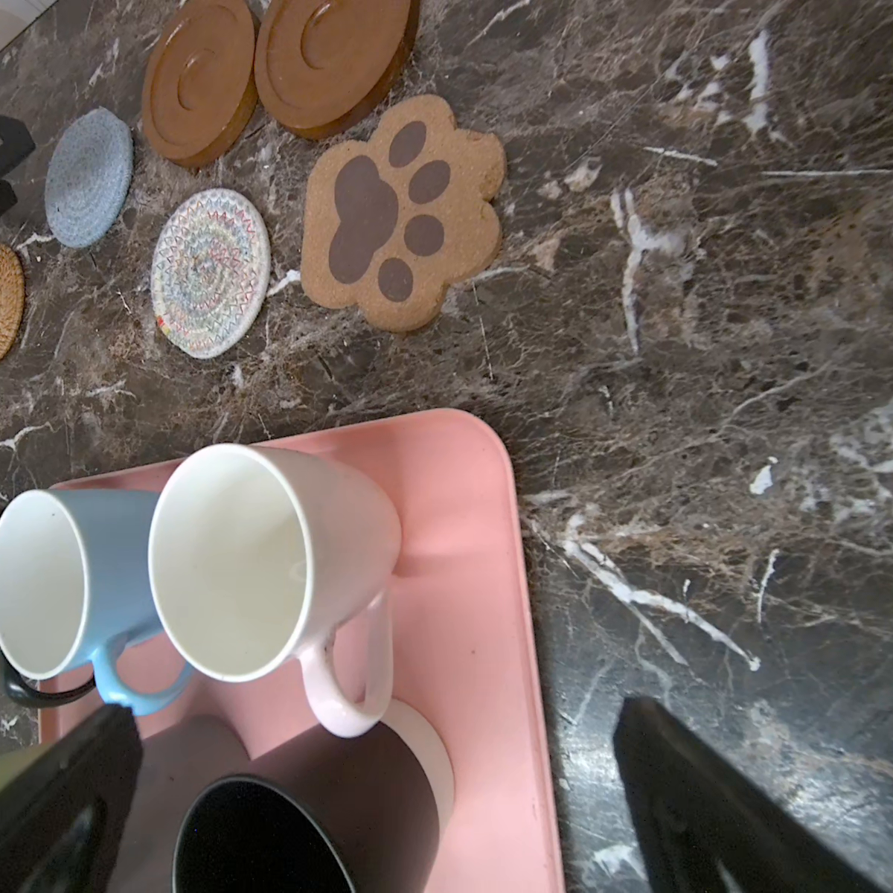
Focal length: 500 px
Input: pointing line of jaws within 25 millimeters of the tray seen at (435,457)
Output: No
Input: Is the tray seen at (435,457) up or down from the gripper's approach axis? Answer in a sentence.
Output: For pointing at the tray seen at (435,457), the required vertical shift in the tool frame is down.
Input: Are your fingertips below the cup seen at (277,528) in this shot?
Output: Yes.
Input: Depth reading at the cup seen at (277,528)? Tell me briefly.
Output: 247 millimeters.
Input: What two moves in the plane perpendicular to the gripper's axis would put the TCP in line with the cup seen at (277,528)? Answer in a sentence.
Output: To line the gripper up with the cup seen at (277,528) in its own frame, it should move 47 millimeters to the left and 59 millimeters down.
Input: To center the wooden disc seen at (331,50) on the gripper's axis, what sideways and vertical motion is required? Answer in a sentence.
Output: You'd move 24 millimeters to the left and 149 millimeters up.
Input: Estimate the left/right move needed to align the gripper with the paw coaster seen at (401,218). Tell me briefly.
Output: Should be 16 millimeters to the right.
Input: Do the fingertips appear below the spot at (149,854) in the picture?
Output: No.
